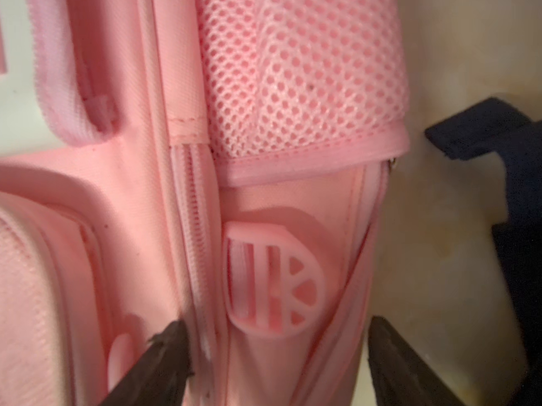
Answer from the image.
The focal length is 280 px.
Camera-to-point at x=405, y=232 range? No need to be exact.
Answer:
Roughly 11 centimetres
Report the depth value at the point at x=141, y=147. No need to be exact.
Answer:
Roughly 8 centimetres
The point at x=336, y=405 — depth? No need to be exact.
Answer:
Roughly 9 centimetres
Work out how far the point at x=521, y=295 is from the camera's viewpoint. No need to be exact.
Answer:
Roughly 10 centimetres
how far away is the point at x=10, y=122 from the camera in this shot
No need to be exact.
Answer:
Roughly 8 centimetres
